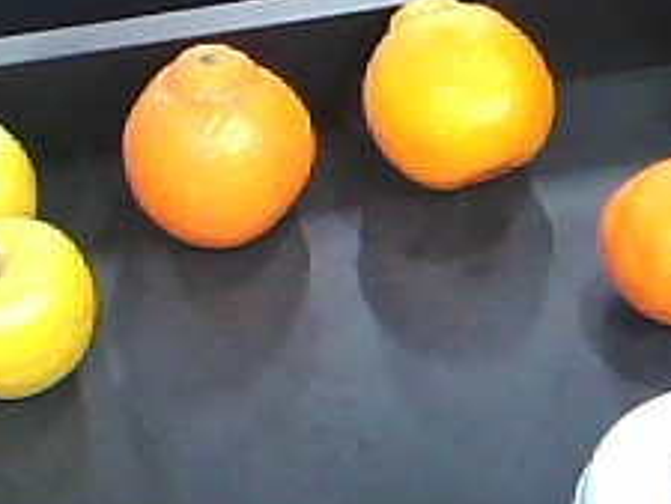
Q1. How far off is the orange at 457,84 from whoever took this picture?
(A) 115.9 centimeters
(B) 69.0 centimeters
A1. B

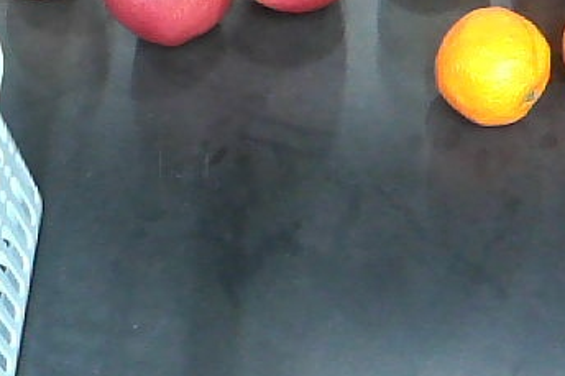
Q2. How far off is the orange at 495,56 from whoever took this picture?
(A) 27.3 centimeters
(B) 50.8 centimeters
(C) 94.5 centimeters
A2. B

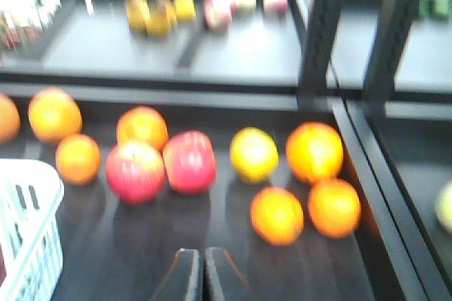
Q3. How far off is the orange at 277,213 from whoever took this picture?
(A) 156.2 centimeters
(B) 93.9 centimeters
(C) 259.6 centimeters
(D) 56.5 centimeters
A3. D

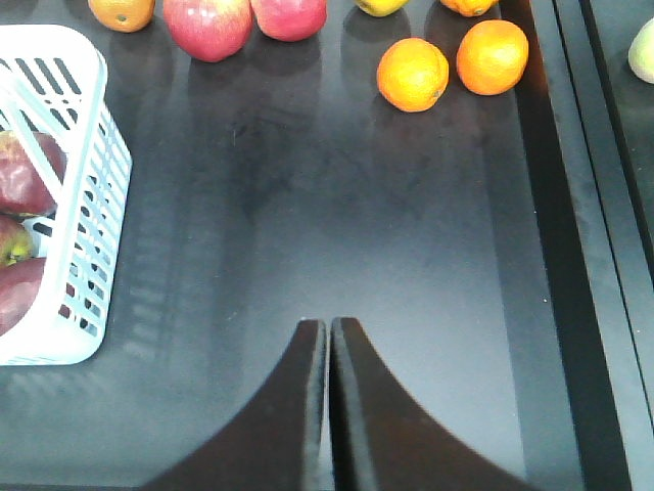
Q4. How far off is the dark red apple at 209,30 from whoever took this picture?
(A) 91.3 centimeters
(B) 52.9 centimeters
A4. B

